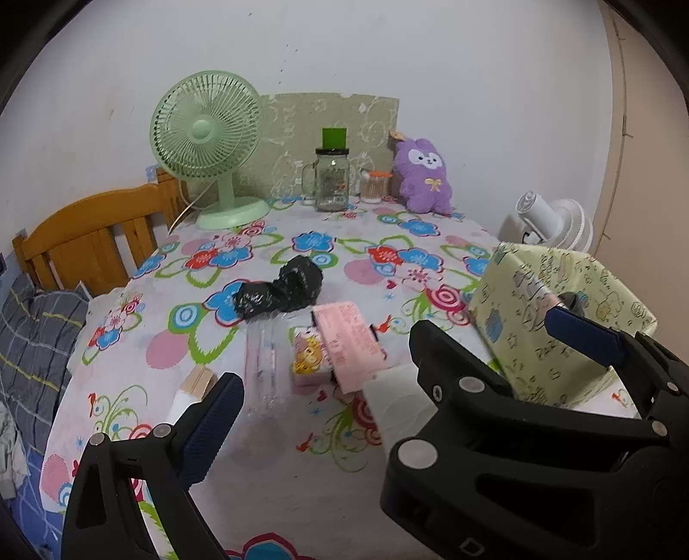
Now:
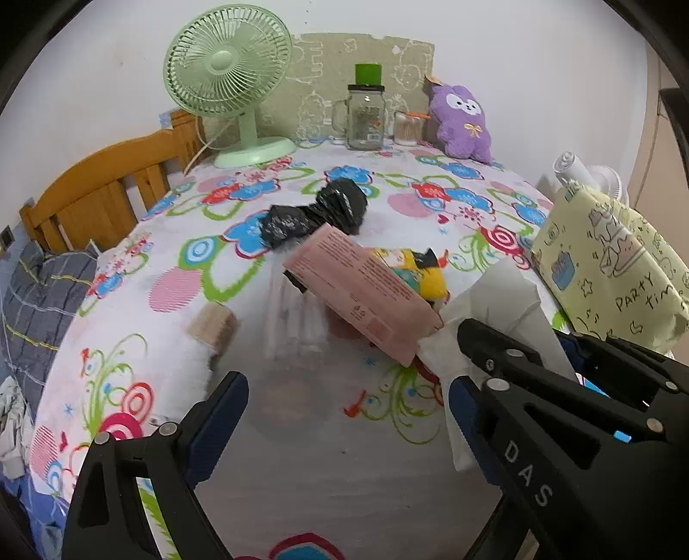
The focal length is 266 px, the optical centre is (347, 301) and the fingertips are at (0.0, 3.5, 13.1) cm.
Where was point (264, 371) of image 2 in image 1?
[241, 418]
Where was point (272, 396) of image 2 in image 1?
[246, 437]
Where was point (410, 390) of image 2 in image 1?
[346, 433]
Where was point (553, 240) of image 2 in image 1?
[486, 299]
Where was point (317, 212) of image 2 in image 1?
[279, 288]
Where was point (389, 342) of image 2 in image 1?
[333, 397]
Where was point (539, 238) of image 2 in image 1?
[476, 297]
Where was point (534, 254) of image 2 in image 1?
[471, 311]
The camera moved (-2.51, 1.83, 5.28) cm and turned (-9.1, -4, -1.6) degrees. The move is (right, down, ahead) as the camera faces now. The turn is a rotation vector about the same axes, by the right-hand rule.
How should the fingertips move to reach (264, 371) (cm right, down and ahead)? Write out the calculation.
Same point in image 1: (241, 418)
Lens distortion: too large to triangulate
Depth ~ 14.8 cm
Right of the camera ~ -4.9 cm
Down from the camera ~ 4.2 cm
Offset = (right, down, depth) - fingertips = (-4.9, 4.2, 14.8) - (0.0, 3.5, 13.1) = (-4.9, 0.7, 1.7) cm
Is that point where the fingertips would close? no
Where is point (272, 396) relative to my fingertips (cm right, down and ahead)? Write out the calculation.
Same point in image 1: (246, 437)
Lens distortion: too large to triangulate
Depth ~ 13.7 cm
Right of the camera ~ -4.2 cm
Down from the camera ~ 5.3 cm
Offset = (right, down, depth) - fingertips = (-4.2, 5.3, 13.7) - (0.0, 3.5, 13.1) = (-4.2, 1.8, 0.6) cm
Is that point where the fingertips would close? no
